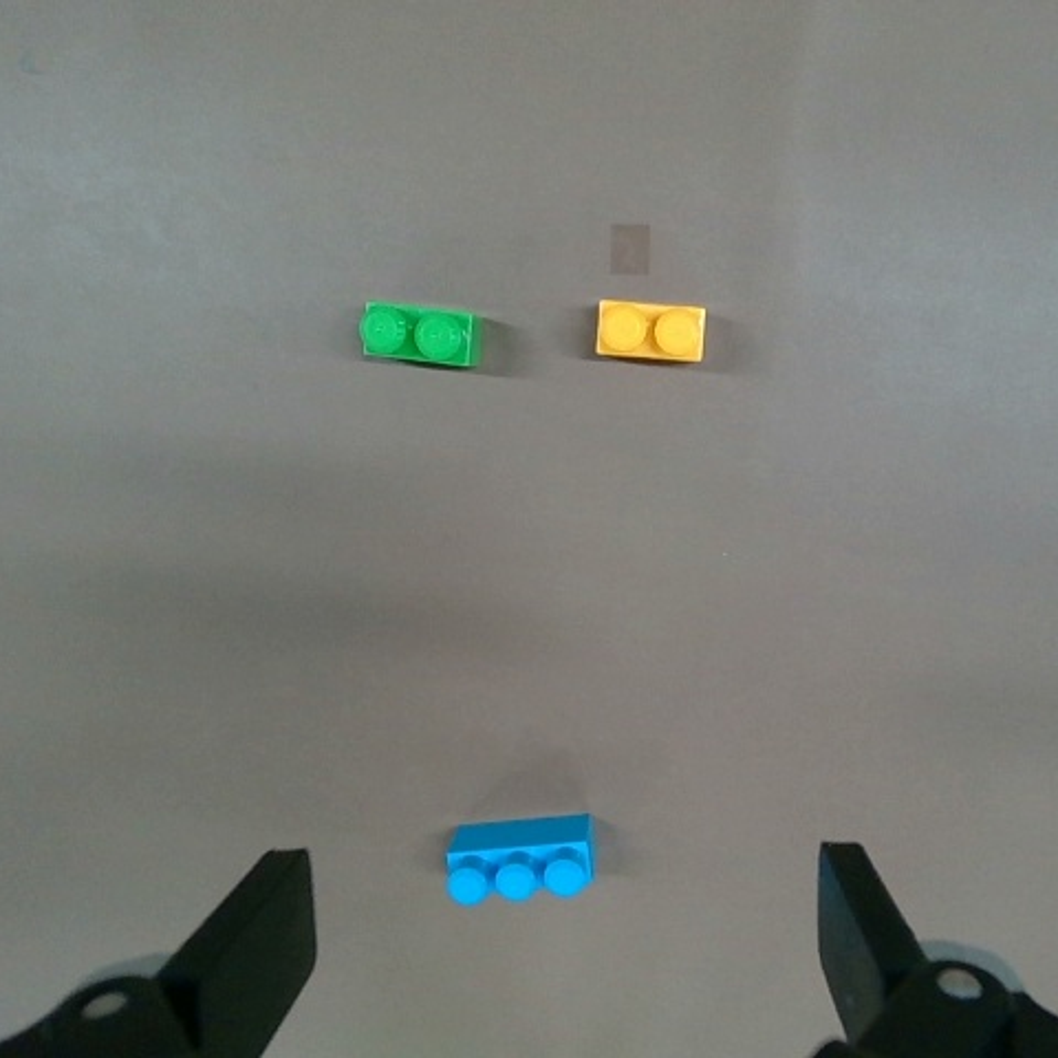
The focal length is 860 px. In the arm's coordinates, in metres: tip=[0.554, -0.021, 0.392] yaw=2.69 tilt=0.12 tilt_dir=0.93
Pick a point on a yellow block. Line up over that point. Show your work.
Yellow block: pixel (633, 329)
Where the gripper would land: (621, 510)
Offset right in the image ≈ 0.011 m
Offset up in the image ≈ 0.112 m
Image right, in the arm's axes = (cos(yaw), sin(yaw)) = (cos(2.69), sin(2.69)) = (-0.900, 0.436)
Image up, in the arm's axes = (-sin(yaw), cos(yaw)) = (-0.436, -0.900)
Move = offset right × image right + offset up × image up = 0.011 × (-0.900, 0.436) + 0.112 × (-0.436, -0.900) = (-0.059, -0.096) m
Goal = tip + move = (0.554, -0.021) + (-0.059, -0.096) = (0.495, -0.117) m
Length of the move = √((-0.059)² + (-0.096)²) = 0.113 m
Lined up to begin with (within 0.02 m)? 0.113 ≥ 0.02, so no
